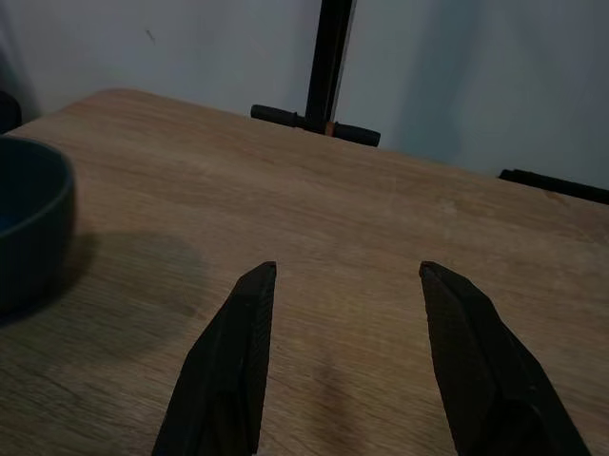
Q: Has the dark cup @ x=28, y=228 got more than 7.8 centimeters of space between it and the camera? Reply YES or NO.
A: YES
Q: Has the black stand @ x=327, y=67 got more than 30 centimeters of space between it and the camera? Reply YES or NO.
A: YES
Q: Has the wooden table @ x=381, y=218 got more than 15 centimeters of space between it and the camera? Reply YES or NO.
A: YES
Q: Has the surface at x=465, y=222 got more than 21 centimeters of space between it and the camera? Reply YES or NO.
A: YES
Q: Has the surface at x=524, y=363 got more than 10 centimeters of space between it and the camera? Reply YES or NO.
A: NO
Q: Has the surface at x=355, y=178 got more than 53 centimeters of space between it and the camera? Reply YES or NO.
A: NO
